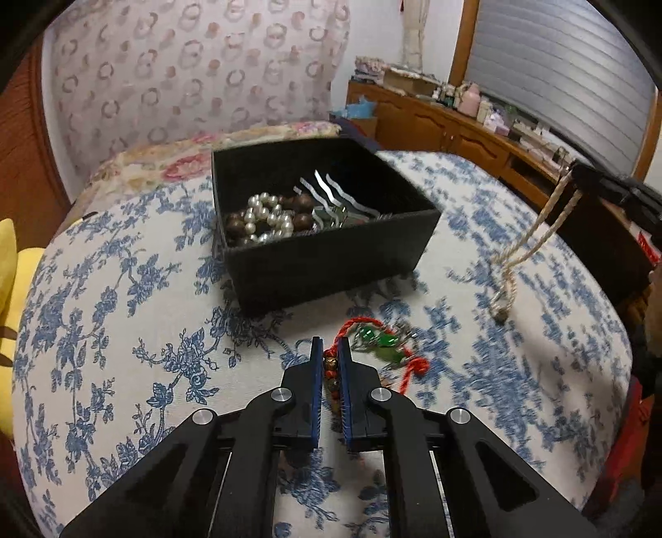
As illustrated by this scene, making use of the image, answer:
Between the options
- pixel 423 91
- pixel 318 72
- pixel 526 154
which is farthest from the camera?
pixel 318 72

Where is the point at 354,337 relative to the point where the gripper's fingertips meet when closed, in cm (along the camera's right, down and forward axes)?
(1.4, -0.2, 1.6)

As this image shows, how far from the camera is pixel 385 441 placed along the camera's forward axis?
0.214 ft

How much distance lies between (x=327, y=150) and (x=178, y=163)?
3.292 ft

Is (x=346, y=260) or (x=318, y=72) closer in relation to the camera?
(x=346, y=260)

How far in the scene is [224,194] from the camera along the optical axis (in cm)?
19.1

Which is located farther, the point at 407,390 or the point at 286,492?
the point at 407,390

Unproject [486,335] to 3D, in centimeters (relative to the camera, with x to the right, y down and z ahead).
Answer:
(11.2, 3.8, 15.5)

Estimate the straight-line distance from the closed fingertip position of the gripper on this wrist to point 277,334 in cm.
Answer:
3.3

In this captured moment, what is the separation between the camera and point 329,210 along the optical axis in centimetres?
19.9

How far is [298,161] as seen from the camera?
0.206 metres

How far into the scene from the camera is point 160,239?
7.10 inches

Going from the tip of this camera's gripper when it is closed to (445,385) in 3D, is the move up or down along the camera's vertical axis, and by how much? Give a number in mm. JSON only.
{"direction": "down", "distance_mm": 27}

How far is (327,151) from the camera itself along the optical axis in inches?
8.25

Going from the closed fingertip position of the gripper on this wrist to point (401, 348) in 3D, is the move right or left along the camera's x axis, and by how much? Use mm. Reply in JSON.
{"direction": "right", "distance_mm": 43}

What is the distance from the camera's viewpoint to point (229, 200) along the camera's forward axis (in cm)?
19.8

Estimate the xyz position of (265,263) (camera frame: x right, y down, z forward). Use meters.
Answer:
(-0.031, -0.009, 0.116)

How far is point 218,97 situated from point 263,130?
0.771 metres

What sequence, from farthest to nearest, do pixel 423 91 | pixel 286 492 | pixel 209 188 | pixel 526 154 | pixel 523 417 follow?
pixel 423 91 > pixel 526 154 > pixel 209 188 > pixel 523 417 > pixel 286 492

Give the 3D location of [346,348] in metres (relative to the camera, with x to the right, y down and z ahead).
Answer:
(0.007, 0.029, 0.109)

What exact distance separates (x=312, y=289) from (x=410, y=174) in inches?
9.45

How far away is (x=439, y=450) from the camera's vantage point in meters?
0.062

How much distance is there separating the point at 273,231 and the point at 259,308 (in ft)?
0.197

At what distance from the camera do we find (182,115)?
132.7cm

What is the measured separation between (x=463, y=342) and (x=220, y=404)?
0.500 feet

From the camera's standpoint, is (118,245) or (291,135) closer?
(118,245)

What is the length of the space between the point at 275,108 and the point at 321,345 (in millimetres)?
2130
